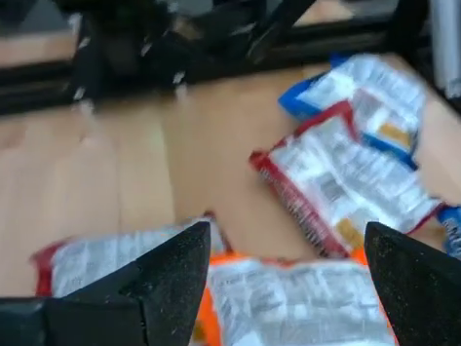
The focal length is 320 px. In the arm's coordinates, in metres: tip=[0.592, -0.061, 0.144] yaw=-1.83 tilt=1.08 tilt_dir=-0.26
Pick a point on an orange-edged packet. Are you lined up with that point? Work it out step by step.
Orange-edged packet: pixel (298, 302)
Spot straight below the gripper: (276, 310)
Error right in the image ≈ 0.012 m
Error up in the image ≈ 0.005 m
Image right, in the arm's axes = (cos(yaw), sin(yaw)) = (cos(-1.83), sin(-1.83)) = (-0.256, -0.967)
Image up, in the arm's axes = (-sin(yaw), cos(yaw)) = (0.967, -0.256)
Move = error right × image right + error up × image up = 0.012 × (-0.256, -0.967) + 0.005 × (0.967, -0.256) = (0.002, -0.013) m
Target = tip + move = (0.592, -0.061) + (0.002, -0.013) = (0.594, -0.074) m
Distance to move = √(0.002² + (-0.013)²) = 0.013 m
Lined up (within 0.02 m)? 0.013 < 0.02, so yes
